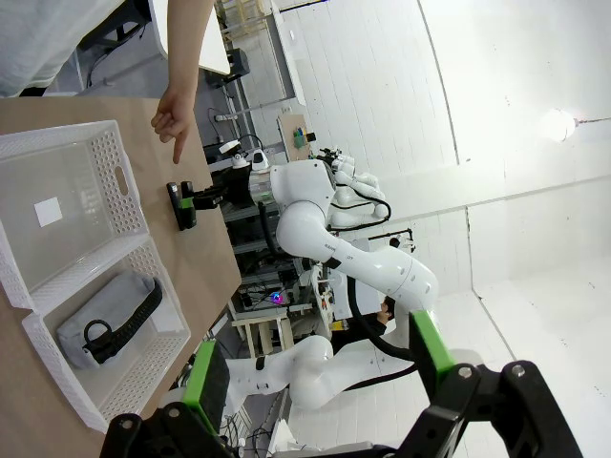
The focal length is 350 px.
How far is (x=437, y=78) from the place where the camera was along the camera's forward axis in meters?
3.551

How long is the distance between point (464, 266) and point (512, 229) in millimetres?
810

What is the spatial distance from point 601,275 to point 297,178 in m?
4.676

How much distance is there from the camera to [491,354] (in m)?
2.994

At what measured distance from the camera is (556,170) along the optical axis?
11.726ft

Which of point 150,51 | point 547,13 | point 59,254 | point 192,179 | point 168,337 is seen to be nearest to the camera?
point 59,254

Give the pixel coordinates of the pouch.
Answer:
[110, 320]

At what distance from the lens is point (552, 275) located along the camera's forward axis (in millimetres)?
3841

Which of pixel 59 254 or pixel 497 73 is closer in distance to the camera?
pixel 59 254

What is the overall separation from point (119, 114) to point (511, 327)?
3946mm

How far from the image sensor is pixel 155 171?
736mm

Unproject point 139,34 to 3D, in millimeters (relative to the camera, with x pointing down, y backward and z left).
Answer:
(-1452, -2022, 1218)

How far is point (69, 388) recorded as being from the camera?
0.353m

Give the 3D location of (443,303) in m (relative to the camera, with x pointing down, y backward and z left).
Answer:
(0.913, -4.264, -1.787)

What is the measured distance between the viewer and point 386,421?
2.660m

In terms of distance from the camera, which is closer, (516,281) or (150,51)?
(150,51)

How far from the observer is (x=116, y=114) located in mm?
613

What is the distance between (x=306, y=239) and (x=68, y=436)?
22.09 inches
